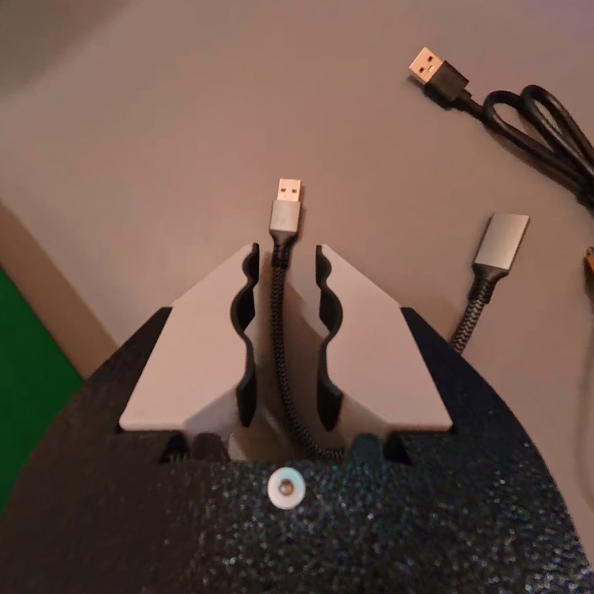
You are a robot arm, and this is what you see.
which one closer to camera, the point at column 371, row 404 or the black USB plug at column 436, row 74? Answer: the point at column 371, row 404
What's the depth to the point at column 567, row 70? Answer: That's 6.4 inches.
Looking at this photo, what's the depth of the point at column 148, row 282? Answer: I'd say 6.6 inches.
